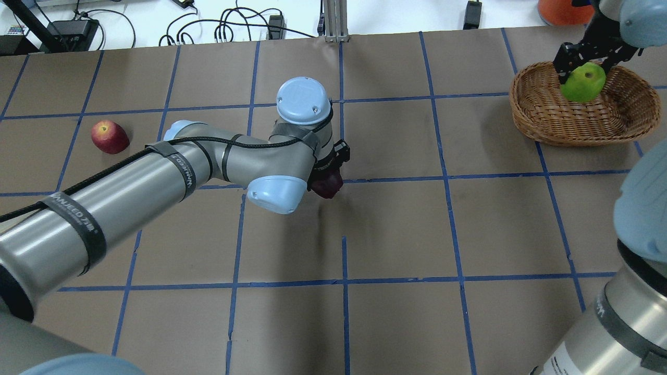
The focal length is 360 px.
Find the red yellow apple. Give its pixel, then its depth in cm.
(110, 137), 90.8 cm
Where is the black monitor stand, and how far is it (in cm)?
(67, 35), 122.7 cm
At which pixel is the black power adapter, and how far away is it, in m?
(473, 12), 1.158 m
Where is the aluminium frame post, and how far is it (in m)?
(336, 27), 1.022 m
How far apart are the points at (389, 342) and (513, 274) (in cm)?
30.0
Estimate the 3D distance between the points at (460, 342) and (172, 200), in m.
0.602
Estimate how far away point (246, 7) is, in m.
1.263
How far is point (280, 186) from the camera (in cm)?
49.8
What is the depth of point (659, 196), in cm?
28.4
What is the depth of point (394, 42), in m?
1.051
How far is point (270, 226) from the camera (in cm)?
84.6
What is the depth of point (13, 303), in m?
0.275
